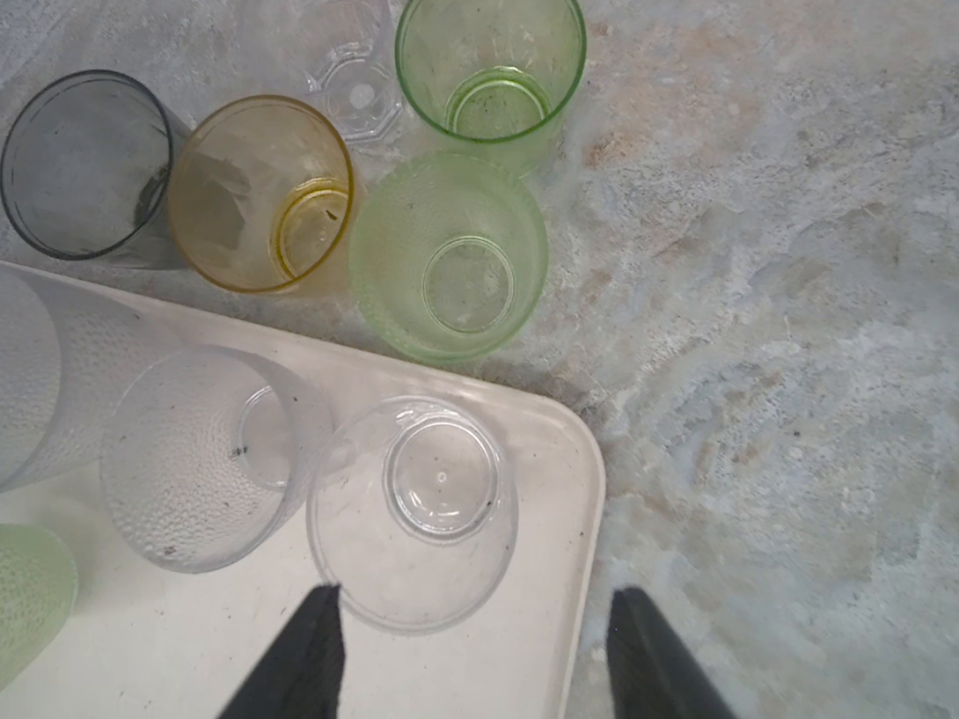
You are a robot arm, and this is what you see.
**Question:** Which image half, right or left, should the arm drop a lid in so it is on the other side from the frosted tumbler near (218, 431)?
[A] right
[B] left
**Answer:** A

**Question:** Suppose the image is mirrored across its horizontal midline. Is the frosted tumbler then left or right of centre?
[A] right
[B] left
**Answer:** B

